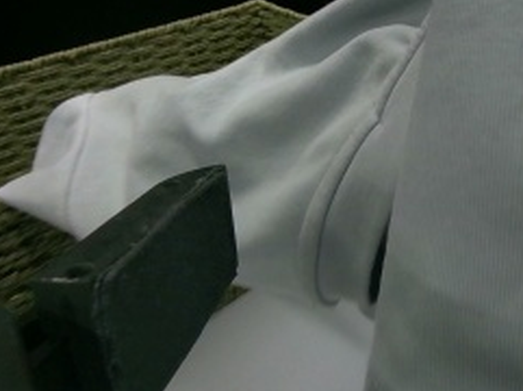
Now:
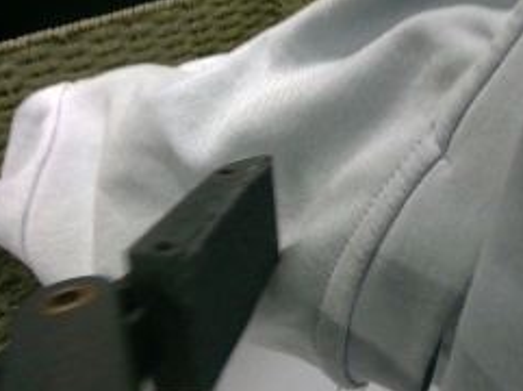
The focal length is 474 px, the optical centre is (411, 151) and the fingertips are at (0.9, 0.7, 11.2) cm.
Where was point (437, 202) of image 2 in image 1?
[375, 150]
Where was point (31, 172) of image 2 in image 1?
[70, 160]
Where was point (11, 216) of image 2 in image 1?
[55, 193]
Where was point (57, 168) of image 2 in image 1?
[91, 156]
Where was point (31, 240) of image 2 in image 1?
[73, 210]
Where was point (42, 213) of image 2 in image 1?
[81, 190]
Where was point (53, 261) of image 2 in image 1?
[92, 225]
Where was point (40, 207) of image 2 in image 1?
[79, 185]
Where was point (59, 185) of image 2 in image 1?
[94, 169]
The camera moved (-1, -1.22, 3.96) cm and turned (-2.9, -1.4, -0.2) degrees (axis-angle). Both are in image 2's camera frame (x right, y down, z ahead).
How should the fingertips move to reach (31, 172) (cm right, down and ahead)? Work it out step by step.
Match in image 1: (70, 160)
Lens distortion: small
Without the rotation = (70, 160) rotated by (2.9, 1.4, 0.2) degrees = (87, 135)
Disparity in x = 87 - 31 = 56 px
Pixels from centre = 87 - 411 = -324 px
Depth = (focal length × move right - pixels from centre × move ahead) / disparity = (474 × (-1) - (-324) × 3.96) / 56 = (-474 - (-1283.04)) / 56 = 809.04 / 56 = 14.4 cm
Right of the camera ≈ -11.7 cm
Down from the camera ≈ 0.7 cm
From the fingertips = (right, down, depth) - fingertips = (-11.7, 0.7, 14.4) - (0.9, 0.7, 11.2) = (-12.6, 0.0, 3.2) cm
Is that point where the fingertips would close? no
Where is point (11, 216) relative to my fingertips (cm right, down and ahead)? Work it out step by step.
Match in image 1: (55, 193)
Lens distortion: small
Without the rotation = (55, 193) rotated by (2.9, 1.4, 0.2) degrees = (74, 167)
Disparity in x = 74 - 11 = 63 px
Pixels from centre = 74 - 411 = -337 px
Depth = (focal length × move right - pixels from centre × move ahead) / disparity = (474 × (-1) - (-337) × 3.96) / 63 = (-474 - (-1334.52)) / 63 = 860.52 / 63 = 13.7 cm
Right of the camera = (x - centre x) × depth / focal length = (11 - 411) × 13.7 / 474 = -11.6 cm
Down from the camera = (y - centre y) × depth / focal length = (216 - 151) × 13.7 / 474 = 1.9 cm
From the fingertips = (right, down, depth) - fingertips = (-11.6, 1.9, 13.7) - (0.9, 0.7, 11.2) = (-12.5, 1.2, 2.5) cm
Is that point where the fingertips would close? no
